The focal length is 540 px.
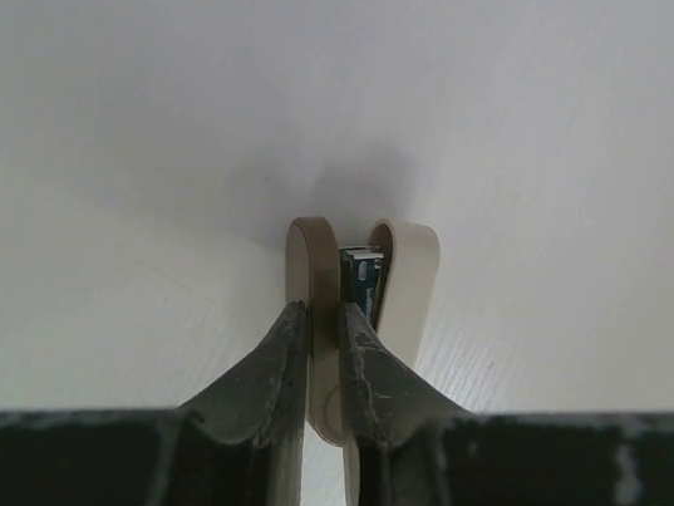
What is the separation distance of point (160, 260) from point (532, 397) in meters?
0.15

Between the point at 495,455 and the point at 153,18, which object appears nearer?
the point at 495,455

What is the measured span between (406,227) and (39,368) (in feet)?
0.36

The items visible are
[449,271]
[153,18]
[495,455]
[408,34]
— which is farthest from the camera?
[449,271]

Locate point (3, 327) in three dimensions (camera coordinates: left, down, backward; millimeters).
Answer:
(89, 20, -142)

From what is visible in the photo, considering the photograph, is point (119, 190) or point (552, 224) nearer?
point (119, 190)

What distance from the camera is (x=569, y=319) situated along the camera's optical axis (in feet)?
0.69

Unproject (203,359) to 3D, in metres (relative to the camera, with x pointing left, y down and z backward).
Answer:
(0.040, 0.032, -0.163)

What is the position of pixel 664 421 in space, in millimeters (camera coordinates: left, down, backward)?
(-21, 11, -34)

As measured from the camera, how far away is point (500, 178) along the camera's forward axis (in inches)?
7.24

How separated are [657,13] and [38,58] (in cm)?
19.9

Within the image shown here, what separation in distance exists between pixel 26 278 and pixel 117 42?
2.59 inches

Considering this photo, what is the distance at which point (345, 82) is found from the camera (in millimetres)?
158

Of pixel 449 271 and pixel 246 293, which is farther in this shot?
pixel 449 271

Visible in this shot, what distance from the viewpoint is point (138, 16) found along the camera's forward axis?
13.6 cm

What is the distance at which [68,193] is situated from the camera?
0.14 metres

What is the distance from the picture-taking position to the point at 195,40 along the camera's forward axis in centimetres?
14.2

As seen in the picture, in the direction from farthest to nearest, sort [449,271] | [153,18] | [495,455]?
[449,271] → [153,18] → [495,455]

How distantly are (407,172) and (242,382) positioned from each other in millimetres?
102

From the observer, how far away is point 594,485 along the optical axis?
0.03m

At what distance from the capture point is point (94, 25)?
0.13 m

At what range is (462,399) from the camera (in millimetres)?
200
